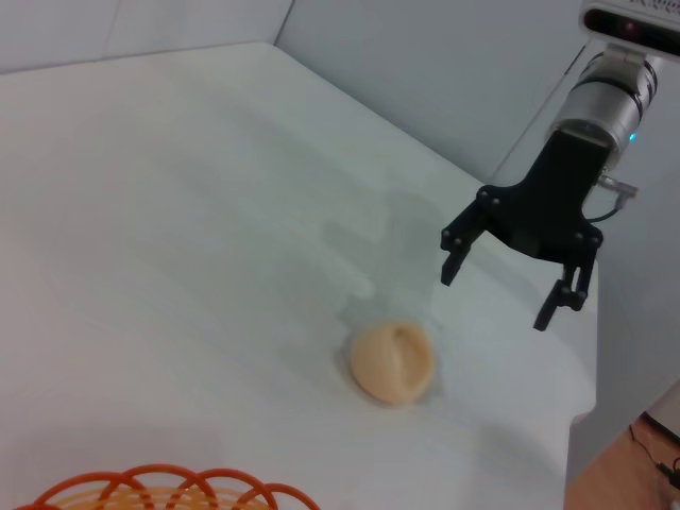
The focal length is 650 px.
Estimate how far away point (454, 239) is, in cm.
49.4
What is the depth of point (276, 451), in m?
0.38
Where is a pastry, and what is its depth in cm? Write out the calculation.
Position in the image: (393, 362)
Edges: (349, 363), (435, 363)
Size in the image = 435 - 349 = 86 px
Real size: about 6.3 cm
Depth = focal length * real size / size in the image = 650 * 6.3 / 86 = 47.6 cm
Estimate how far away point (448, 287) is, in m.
0.64
